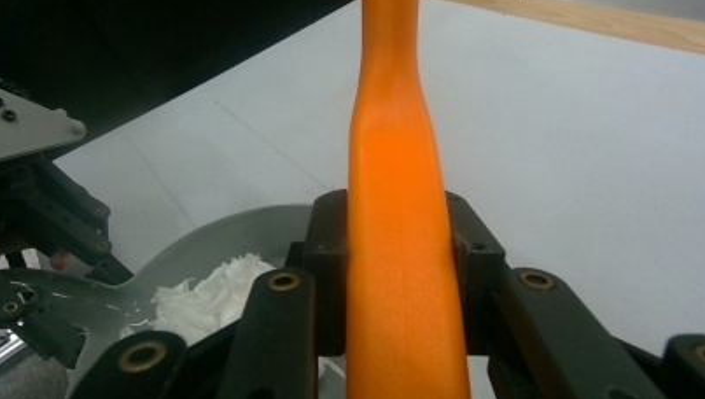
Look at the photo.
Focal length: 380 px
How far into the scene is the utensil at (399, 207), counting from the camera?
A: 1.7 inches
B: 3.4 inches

B: 3.4 inches

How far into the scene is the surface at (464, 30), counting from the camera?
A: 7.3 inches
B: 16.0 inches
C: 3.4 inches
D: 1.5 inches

B: 16.0 inches

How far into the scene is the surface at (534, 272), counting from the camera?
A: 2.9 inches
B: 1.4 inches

A: 2.9 inches

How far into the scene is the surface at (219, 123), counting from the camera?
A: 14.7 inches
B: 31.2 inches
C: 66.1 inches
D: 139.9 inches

A: 14.7 inches

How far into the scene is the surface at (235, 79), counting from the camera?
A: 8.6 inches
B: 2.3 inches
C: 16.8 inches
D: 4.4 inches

C: 16.8 inches

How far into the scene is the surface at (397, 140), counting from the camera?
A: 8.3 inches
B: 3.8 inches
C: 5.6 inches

B: 3.8 inches

